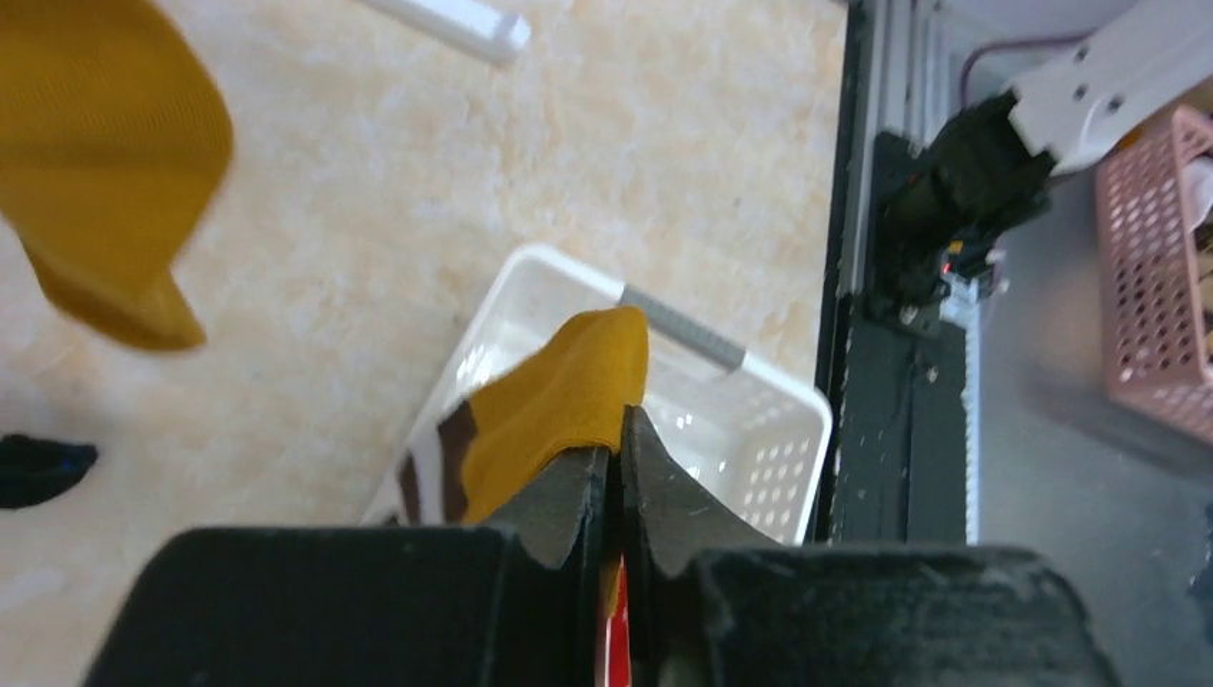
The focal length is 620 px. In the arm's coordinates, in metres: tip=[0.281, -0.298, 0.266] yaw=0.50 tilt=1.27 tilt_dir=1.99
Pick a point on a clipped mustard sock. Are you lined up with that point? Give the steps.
Clipped mustard sock: pixel (115, 125)
Spot straight below the gripper: (508, 525)
Offset right in the image: about -0.111 m
Offset up in the image: about 0.051 m
Image right, in the arm's axes = (cos(yaw), sin(yaw)) = (cos(0.50), sin(0.50)) = (0.878, 0.479)
Image up, in the arm's axes = (-sin(yaw), cos(yaw)) = (-0.479, 0.878)
Move = offset right * image right + offset up * image up = -0.111 * (0.878, 0.479) + 0.051 * (-0.479, 0.878) = (-0.122, -0.008) m
New position = tip + move = (0.281, -0.298) + (-0.122, -0.008) = (0.159, -0.306) m
Distance to move = sqrt((-0.122)^2 + (-0.008)^2) = 0.122 m
Lined up (within 0.02 m)? 0.122 >= 0.02, so no
